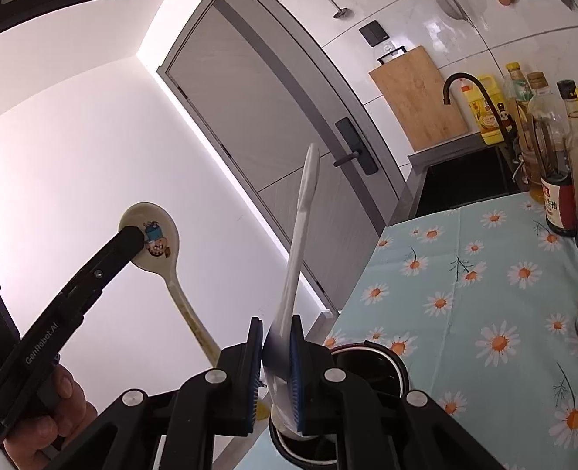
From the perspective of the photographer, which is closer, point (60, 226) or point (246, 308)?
point (60, 226)

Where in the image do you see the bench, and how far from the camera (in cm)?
[494, 284], 31.9 cm

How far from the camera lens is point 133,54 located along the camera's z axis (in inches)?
52.26

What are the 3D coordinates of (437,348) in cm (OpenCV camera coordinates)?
(20.8, 14.9, 30.3)

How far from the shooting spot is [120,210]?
1.21 meters

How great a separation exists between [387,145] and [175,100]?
52.62 inches

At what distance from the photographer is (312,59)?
38.69 inches

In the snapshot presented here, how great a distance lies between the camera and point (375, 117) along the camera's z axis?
100.6 centimetres

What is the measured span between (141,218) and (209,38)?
147.2 centimetres

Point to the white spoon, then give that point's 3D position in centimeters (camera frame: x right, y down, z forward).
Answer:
(296, 249), at (0.4, 0.7, 13.2)

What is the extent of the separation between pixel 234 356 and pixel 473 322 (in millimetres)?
357

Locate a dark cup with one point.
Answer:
(385,362)

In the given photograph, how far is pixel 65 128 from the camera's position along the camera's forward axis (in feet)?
3.39

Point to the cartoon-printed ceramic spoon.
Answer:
(154,242)

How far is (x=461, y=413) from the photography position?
0.20 m

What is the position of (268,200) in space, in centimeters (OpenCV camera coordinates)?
(-12.7, -21.4, 165.1)

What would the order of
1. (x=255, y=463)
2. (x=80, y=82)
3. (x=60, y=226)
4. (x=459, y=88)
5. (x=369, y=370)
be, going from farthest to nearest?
(x=80, y=82) → (x=60, y=226) → (x=459, y=88) → (x=255, y=463) → (x=369, y=370)

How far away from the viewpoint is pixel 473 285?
0.35 m

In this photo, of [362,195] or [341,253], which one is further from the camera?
[341,253]

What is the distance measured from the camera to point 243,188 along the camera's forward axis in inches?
66.22

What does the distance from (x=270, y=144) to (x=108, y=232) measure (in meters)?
0.98
